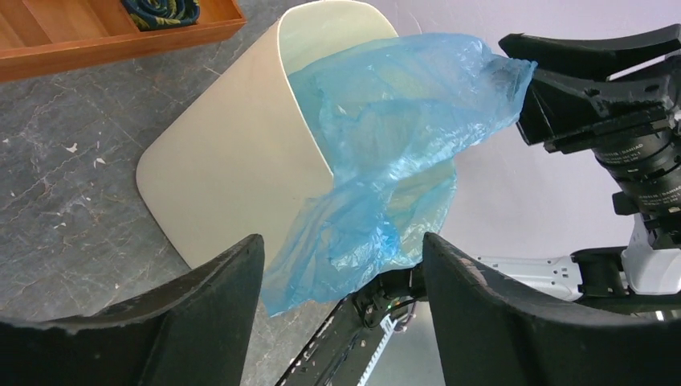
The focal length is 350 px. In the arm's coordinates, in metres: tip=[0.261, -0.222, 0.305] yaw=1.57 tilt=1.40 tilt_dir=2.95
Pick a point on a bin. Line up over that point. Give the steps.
Bin: pixel (233, 168)
Going straight down, the gripper lands at: (114, 303)
Error right in the picture ≈ 0.008 m
Error up in the picture ≈ 0.081 m
Picture right, in the arm's axes = (cos(yaw), sin(yaw)) = (cos(1.57), sin(1.57)) = (0.001, 1.000)
Picture up, in the arm's axes = (-sin(yaw), cos(yaw)) = (-1.000, 0.001)
Move = error right × picture right + error up × picture up = 0.008 × (0.001, 1.000) + 0.081 × (-1.000, 0.001) = (-0.081, 0.008) m
Goal = tip + move = (0.261, -0.222) + (-0.081, 0.008) = (0.180, -0.214) m
Length of the move = √((-0.081)² + 0.008²) = 0.081 m
Already lined up (within 0.02 m)? 0.081 ≥ 0.02, so no
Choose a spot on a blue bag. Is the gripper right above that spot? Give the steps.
Blue bag: pixel (384, 117)
Going straight down, the gripper lands at: (114, 303)
Error right in the picture ≈ 0.050 m
Error up in the picture ≈ 0.095 m
Picture right, in the arm's axes = (cos(yaw), sin(yaw)) = (cos(1.57), sin(1.57)) = (0.001, 1.000)
Picture up, in the arm's axes = (-sin(yaw), cos(yaw)) = (-1.000, 0.001)
Move = error right × picture right + error up × picture up = 0.050 × (0.001, 1.000) + 0.095 × (-1.000, 0.001) = (-0.095, 0.050) m
Goal = tip + move = (0.261, -0.222) + (-0.095, 0.050) = (0.166, -0.172) m
Length of the move = √((-0.095)² + 0.050²) = 0.107 m
Lined up (within 0.02 m)? 0.107 ≥ 0.02, so no
